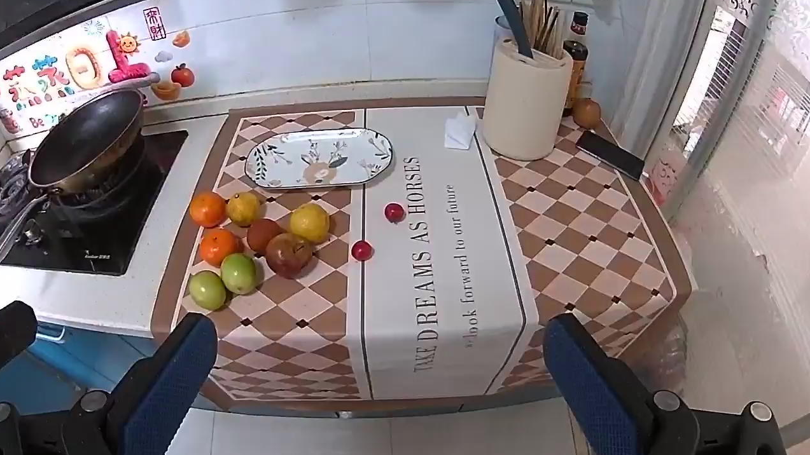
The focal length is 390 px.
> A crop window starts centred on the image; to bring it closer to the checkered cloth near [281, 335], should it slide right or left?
left
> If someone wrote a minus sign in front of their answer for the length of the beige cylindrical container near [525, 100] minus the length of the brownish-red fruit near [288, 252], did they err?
yes
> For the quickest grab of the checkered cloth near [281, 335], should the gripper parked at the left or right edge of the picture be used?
left
